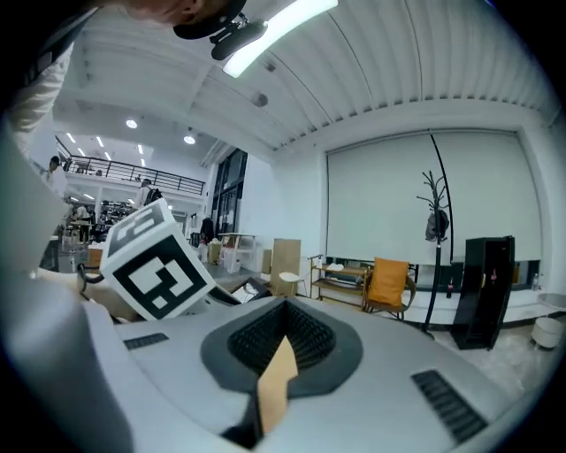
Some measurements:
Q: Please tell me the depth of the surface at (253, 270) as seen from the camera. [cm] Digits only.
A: 271.5
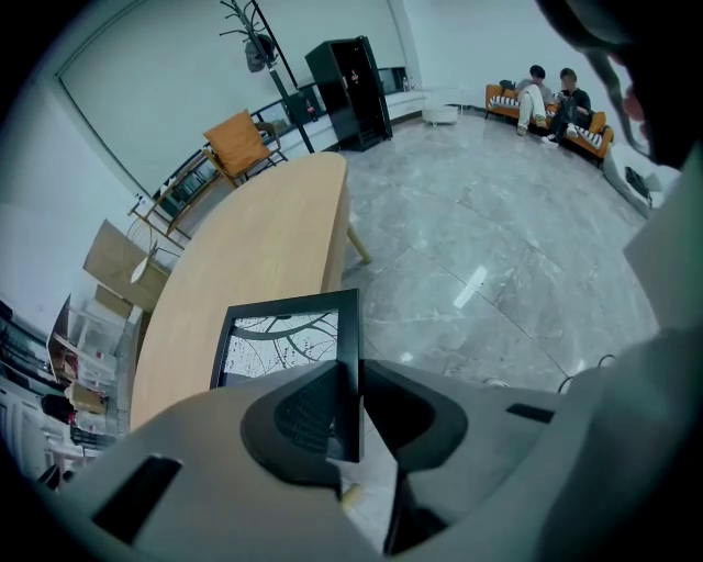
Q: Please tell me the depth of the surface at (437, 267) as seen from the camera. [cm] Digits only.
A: 62.0
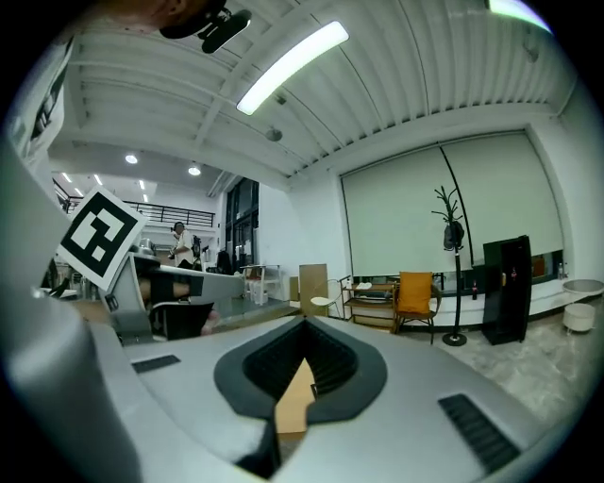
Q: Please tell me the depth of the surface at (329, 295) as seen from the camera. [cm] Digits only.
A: 231.1
